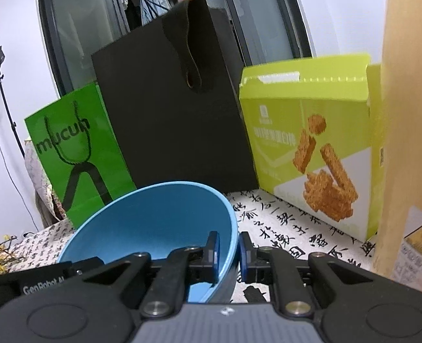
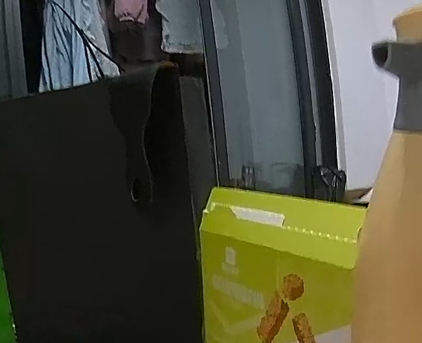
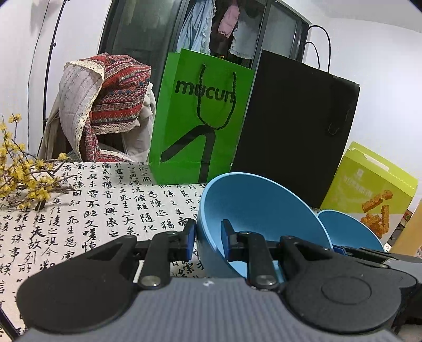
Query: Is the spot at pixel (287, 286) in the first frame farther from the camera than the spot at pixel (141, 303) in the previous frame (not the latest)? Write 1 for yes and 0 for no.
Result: 0
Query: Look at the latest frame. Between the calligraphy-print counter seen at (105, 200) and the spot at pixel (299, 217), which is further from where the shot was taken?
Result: calligraphy-print counter seen at (105, 200)
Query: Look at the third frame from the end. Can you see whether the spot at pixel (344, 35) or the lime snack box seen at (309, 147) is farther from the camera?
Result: spot at pixel (344, 35)
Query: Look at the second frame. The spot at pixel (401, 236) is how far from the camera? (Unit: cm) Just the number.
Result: 21.6
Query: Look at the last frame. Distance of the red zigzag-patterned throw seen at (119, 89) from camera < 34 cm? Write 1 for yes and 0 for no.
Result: 0
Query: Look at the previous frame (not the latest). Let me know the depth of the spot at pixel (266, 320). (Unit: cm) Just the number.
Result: 40.8
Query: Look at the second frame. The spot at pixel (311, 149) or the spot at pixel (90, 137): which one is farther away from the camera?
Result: spot at pixel (311, 149)
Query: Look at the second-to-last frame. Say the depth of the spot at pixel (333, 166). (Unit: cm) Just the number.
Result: 280.0
